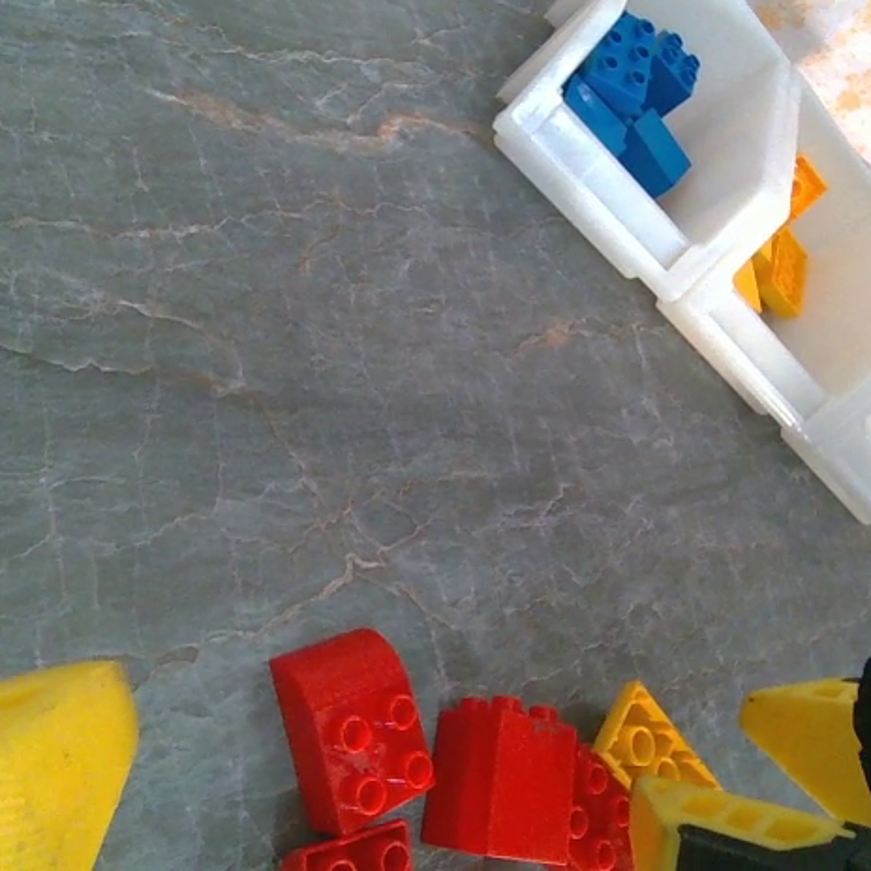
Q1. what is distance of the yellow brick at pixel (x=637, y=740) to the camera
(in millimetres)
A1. 268 millimetres.

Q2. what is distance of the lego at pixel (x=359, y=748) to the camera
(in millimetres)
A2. 194 millimetres.

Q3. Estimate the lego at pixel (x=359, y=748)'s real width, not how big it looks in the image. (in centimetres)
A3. 3.5 centimetres.

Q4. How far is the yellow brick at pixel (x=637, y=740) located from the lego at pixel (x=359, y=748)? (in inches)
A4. 4.7 inches.

